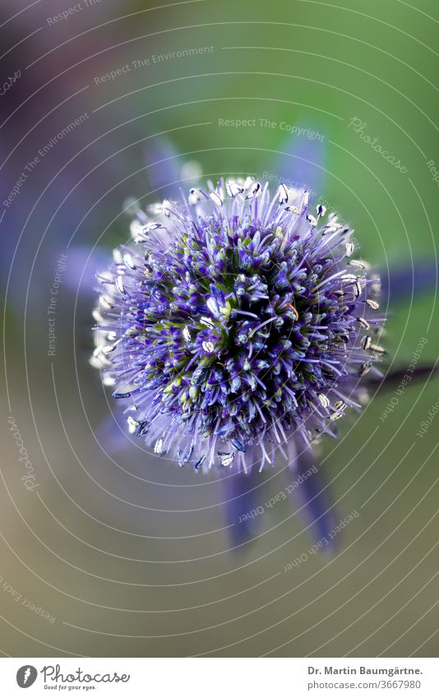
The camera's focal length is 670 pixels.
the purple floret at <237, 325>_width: 1.7 cm
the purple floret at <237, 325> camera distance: 3.7 cm
